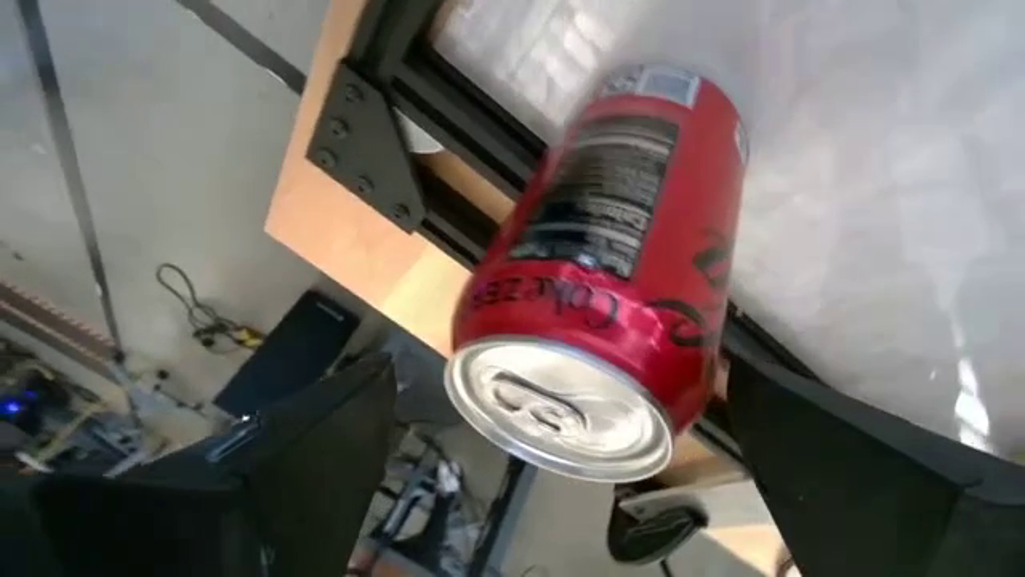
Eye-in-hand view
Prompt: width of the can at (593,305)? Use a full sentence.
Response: Measured across, the can at (593,305) comes to 5.7 cm.

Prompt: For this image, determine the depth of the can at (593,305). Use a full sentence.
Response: From the lens, the can at (593,305) is about 10.1 cm away.

